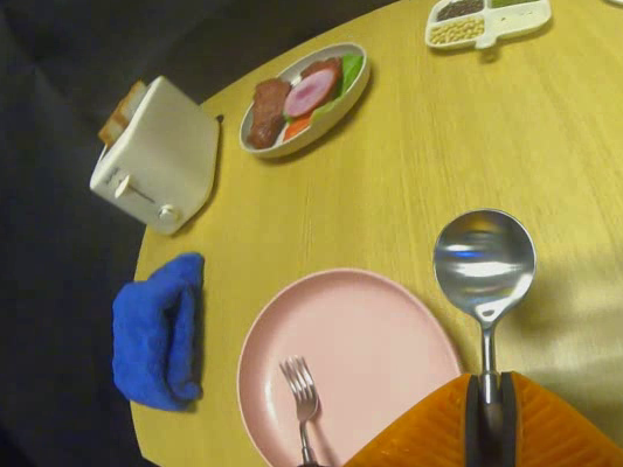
Is the distance from the camera to the point at (x=230, y=225) greater than the distance to the pink plate seen at (x=343, y=343)? yes
Is the distance from the camera to the point at (x=426, y=120) greater than the distance to the point at (x=188, y=256)? no
Is the distance from the camera to the point at (x=375, y=95) greater than the distance to the point at (x=507, y=293)? yes
Is the distance from the camera to the point at (x=407, y=401) greater than the distance to the point at (x=486, y=181)? no
Find the real distance, not the image one, between the pink plate seen at (x=343, y=343) and the point at (x=188, y=256). Use inches. Just the number. 10.6
